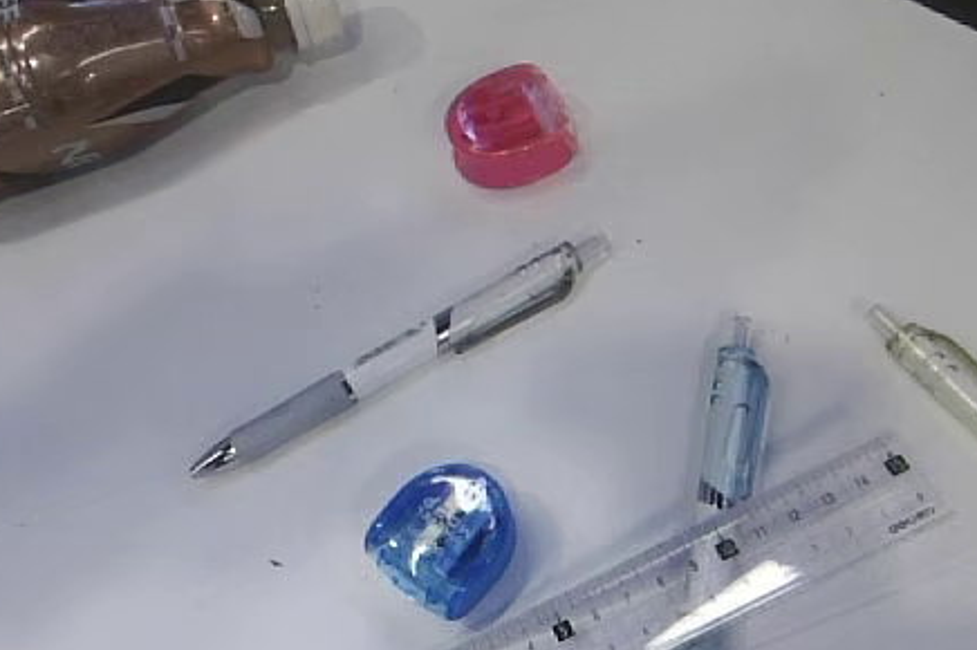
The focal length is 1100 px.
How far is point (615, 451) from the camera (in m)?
0.327
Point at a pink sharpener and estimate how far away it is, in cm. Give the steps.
Pixel: (509, 126)
Edges: (455, 150), (565, 106)
Size in pixels = √((565 - 455)² + (150 - 106)²) = 118 px
Actual size ≈ 3.9 cm
Depth = focal length · actual size / size in pixels = 1100 · 3.9 / 118 = 36.4 cm
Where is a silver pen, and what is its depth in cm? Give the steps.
Pixel: (541, 283)
Edges: (198, 476), (608, 246)
Size in pixels = √((608 - 198)² + (476 - 246)²) = 470 px
Actual size ≈ 15.0 cm
Depth = focal length · actual size / size in pixels = 1100 · 15.0 / 470 = 35.1 cm
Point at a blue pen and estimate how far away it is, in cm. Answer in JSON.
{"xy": [740, 379], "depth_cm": 32.1}
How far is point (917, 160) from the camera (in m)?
0.350
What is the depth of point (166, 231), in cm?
38.7
